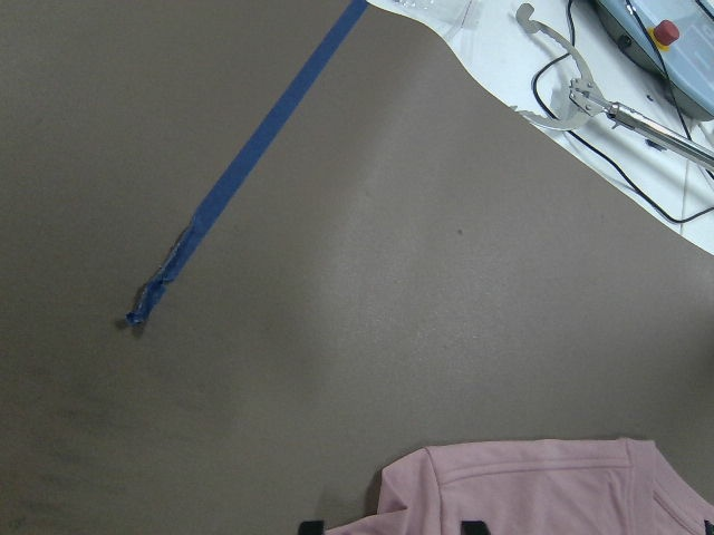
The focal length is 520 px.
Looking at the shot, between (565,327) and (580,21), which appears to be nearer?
(565,327)

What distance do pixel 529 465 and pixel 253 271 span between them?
17.0 centimetres

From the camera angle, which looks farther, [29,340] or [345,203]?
[345,203]

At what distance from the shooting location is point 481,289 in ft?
0.965

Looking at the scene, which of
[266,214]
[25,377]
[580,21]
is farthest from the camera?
[580,21]

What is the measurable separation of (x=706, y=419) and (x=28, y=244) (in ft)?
1.289

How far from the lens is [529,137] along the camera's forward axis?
1.176 feet

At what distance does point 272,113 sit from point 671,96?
59.9 cm

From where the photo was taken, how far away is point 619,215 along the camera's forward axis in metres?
0.369

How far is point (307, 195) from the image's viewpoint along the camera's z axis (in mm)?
268

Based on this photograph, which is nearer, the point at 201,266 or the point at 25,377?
the point at 25,377

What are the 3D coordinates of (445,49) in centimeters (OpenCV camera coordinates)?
(6.0, -15.0, 35.2)

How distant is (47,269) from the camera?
20.7 centimetres

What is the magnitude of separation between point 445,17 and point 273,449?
47.8 centimetres

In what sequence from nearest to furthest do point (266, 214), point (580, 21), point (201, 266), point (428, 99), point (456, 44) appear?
point (201, 266), point (266, 214), point (428, 99), point (456, 44), point (580, 21)

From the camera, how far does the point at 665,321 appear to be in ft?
1.147

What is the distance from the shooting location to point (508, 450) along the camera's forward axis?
26.3 centimetres

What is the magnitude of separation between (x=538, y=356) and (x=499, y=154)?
5.23 inches

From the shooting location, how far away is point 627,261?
0.355 meters

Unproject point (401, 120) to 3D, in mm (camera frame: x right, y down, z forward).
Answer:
(26, -91, 314)

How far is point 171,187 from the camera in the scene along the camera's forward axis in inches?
9.43

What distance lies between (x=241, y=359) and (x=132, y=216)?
7.9 centimetres

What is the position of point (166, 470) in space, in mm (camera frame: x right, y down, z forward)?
(-73, 77, 199)
